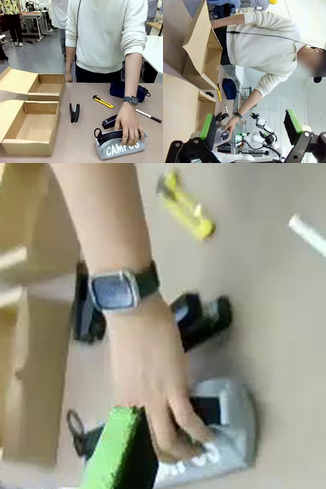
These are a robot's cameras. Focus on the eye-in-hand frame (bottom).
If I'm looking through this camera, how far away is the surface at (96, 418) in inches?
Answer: 31.8
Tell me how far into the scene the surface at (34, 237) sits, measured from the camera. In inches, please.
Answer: 35.3
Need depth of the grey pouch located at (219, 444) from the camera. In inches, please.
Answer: 22.2
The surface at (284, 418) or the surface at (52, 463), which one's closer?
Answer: surface at (284, 418)
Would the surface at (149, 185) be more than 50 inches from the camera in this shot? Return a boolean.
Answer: False
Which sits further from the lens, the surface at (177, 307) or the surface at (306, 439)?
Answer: surface at (177, 307)
